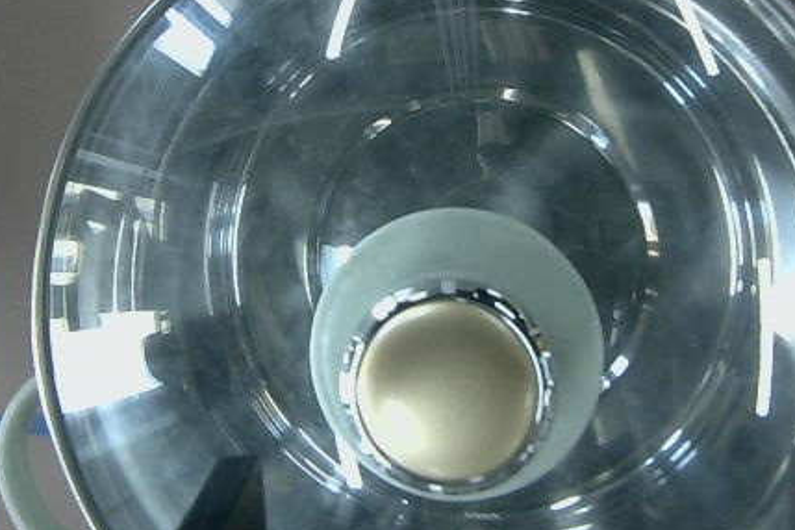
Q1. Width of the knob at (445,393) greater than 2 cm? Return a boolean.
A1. true

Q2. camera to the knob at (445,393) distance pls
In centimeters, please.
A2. Estimated at 17.0 cm.

